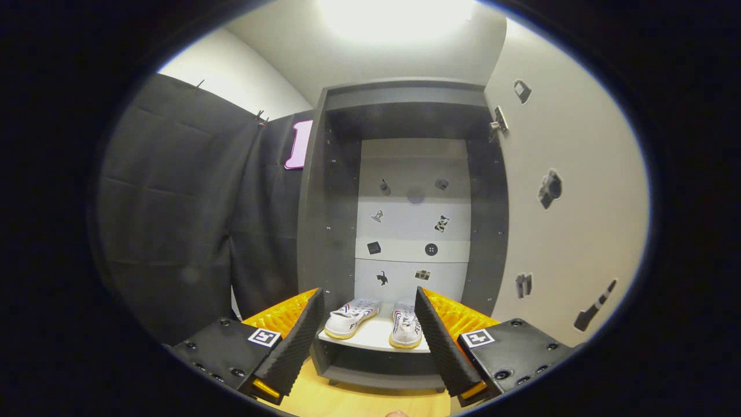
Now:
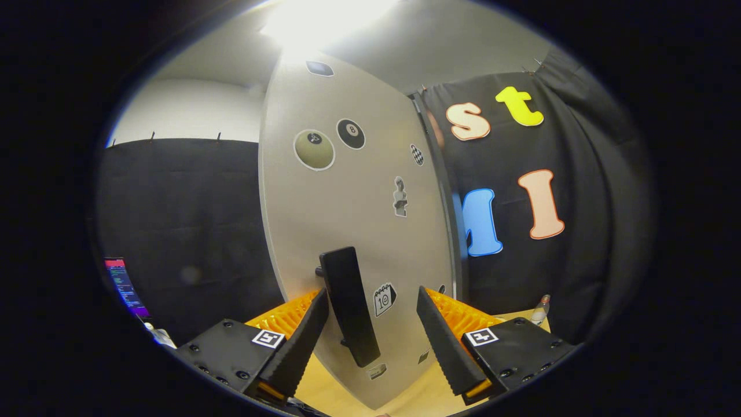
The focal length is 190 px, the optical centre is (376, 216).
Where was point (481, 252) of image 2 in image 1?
hidden
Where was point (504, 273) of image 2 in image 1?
hidden
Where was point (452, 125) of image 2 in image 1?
hidden
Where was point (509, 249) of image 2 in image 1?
hidden
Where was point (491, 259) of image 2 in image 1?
hidden
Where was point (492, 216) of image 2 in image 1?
hidden
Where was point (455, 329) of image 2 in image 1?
on the gripper
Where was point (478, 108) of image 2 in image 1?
hidden
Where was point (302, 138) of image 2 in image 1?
out of view
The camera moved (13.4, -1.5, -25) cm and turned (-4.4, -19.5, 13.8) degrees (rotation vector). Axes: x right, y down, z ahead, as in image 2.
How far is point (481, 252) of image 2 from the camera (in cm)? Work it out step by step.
Same point in image 1: hidden, so can't triangulate
Estimated depth ≈ 62.6 cm
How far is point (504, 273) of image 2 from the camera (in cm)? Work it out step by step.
Same point in image 1: hidden, so can't triangulate
Estimated depth ≈ 57.2 cm
